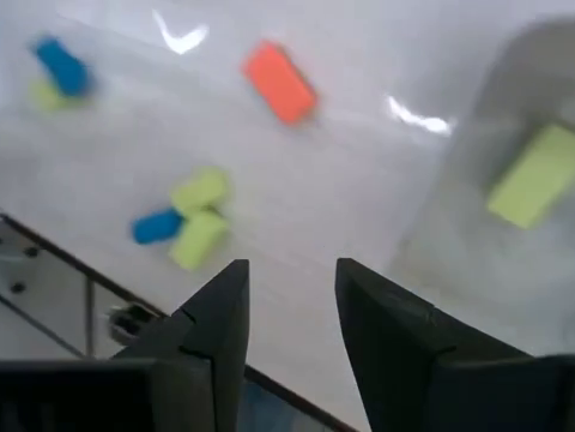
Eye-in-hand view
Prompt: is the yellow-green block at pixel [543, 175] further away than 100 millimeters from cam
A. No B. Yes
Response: B

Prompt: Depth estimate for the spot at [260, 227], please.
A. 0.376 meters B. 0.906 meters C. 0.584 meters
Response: A

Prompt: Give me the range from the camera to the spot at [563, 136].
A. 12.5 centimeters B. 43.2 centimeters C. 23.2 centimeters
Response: C

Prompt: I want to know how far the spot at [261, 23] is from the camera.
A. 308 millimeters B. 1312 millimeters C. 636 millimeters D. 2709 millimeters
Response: A

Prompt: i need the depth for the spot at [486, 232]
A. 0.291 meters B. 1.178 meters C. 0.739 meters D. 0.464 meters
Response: A

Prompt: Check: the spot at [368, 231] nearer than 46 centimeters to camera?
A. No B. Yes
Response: B

